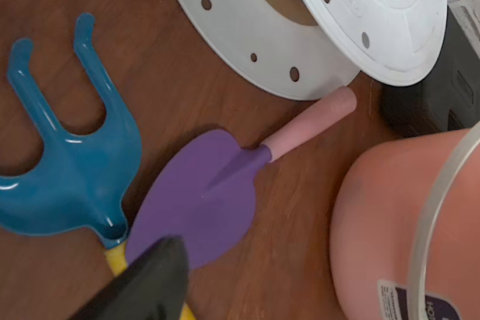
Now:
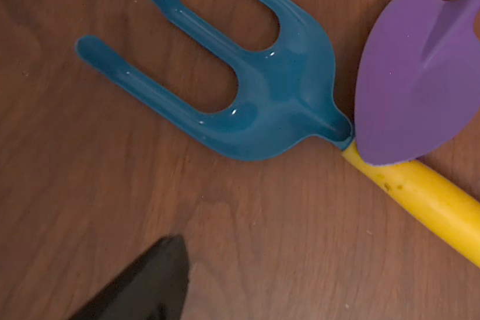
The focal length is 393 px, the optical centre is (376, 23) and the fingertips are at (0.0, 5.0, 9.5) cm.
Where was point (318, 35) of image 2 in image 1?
[133, 140]
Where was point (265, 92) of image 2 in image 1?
[62, 174]
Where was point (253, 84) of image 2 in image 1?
[56, 163]
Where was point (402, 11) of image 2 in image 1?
[207, 145]
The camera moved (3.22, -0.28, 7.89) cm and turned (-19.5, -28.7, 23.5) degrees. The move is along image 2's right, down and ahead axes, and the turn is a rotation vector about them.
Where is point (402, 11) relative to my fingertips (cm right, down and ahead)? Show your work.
Same point in image 1: (207, 145)
Lens distortion: small, but non-square pixels can throw off triangulation
Depth by eye ~ 20.9 cm
Right of the camera = (x - centre x) * depth / focal length = (402 - 376) * 20.9 / 393 = 1.4 cm
Down from the camera = (y - centre y) * depth / focal length = (11 - 23) * 20.9 / 393 = -0.6 cm
From the fingertips = (right, down, depth) - fingertips = (1.4, -0.6, 20.9) - (0.0, 5.0, 9.5) = (1.4, -5.6, 11.4) cm
If I closed now, would that point be between the fingertips? no
